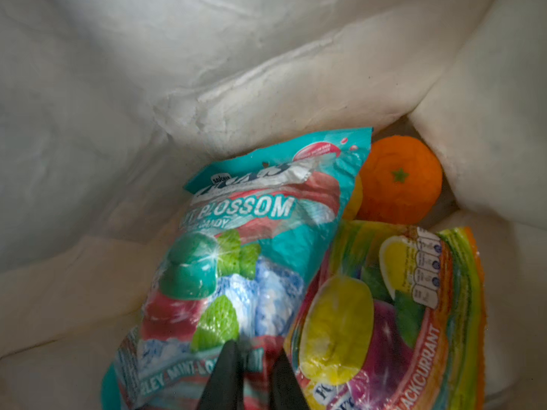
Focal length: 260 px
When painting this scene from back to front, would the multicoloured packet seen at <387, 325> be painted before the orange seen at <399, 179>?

no

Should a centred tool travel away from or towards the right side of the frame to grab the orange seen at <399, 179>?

towards

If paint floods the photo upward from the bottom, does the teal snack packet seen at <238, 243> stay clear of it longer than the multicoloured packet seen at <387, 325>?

yes

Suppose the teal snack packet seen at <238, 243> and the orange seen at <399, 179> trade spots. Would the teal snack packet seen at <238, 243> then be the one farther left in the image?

no

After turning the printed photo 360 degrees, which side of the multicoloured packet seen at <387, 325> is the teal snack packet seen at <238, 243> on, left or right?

left

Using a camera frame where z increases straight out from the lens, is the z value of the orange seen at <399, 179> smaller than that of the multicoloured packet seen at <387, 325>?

no

